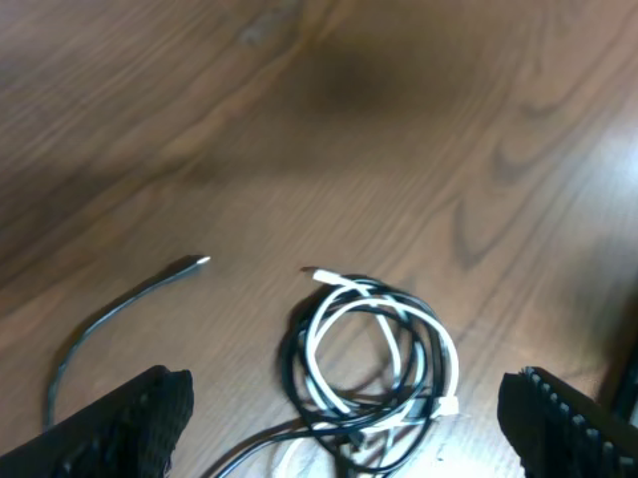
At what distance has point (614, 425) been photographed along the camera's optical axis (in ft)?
0.21

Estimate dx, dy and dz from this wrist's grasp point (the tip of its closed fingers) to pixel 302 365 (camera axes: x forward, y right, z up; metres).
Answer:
(0.207, -0.017, -0.054)

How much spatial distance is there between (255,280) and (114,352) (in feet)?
0.33

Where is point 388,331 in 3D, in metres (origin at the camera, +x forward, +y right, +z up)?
(0.322, 0.053, -0.069)

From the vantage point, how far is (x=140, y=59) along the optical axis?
1.099ft

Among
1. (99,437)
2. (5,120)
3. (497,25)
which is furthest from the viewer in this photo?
(497,25)

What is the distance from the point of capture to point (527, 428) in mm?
87

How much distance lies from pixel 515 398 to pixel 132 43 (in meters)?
0.36

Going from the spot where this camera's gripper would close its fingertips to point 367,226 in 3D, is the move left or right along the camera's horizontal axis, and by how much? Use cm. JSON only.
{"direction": "right", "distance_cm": 3.3}

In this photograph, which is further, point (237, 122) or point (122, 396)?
point (237, 122)

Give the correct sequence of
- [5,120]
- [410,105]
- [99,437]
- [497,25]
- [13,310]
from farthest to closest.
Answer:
[497,25] → [410,105] → [5,120] → [13,310] → [99,437]

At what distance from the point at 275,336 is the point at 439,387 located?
5.06 inches

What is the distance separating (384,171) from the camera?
356mm

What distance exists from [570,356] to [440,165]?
198 millimetres

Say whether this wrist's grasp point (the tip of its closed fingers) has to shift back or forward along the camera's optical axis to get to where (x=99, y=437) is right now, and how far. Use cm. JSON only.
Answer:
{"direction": "back", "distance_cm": 2.6}

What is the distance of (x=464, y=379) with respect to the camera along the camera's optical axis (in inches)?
12.85

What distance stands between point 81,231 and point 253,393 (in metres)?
0.16

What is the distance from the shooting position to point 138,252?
300 millimetres

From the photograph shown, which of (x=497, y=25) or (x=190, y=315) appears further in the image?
(x=497, y=25)

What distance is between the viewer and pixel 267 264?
316 millimetres

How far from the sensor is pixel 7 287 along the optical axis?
0.28 meters

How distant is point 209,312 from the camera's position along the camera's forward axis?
0.30 meters

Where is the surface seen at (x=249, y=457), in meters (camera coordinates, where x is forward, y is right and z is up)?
(0.281, -0.045, -0.142)

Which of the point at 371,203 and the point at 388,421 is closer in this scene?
the point at 388,421

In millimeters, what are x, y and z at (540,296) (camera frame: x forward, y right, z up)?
(359, 191, -50)

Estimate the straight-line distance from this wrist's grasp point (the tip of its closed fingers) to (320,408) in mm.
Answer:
218

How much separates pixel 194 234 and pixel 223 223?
0.84 inches
